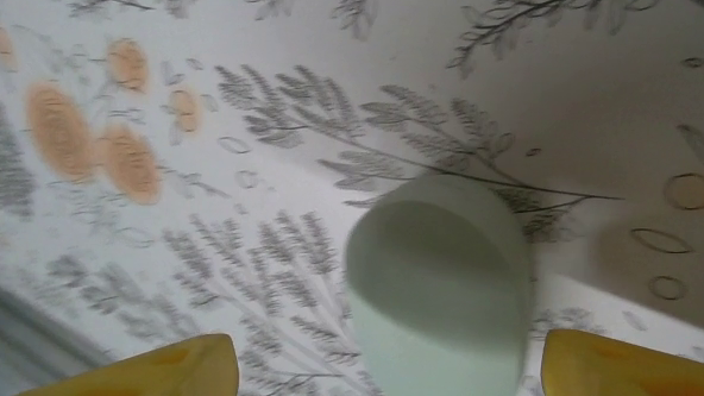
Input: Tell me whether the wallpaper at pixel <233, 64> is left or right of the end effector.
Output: left
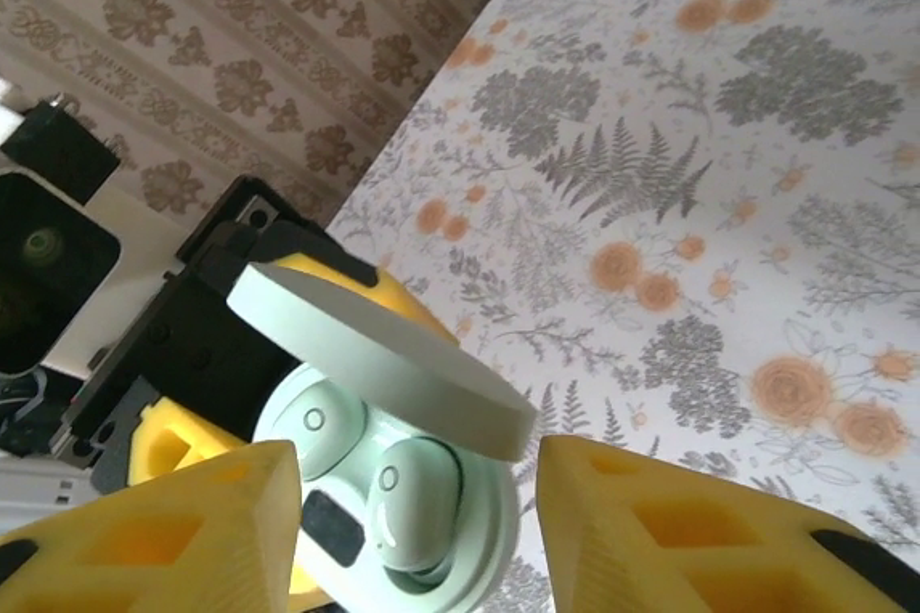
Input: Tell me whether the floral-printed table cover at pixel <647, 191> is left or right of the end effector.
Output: right
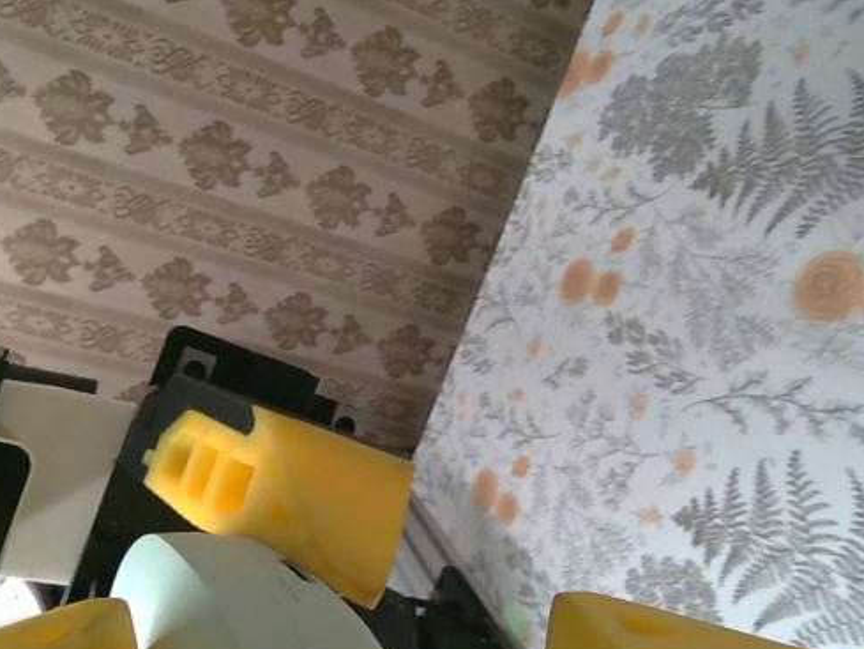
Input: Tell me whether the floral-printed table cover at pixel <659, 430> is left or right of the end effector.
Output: right
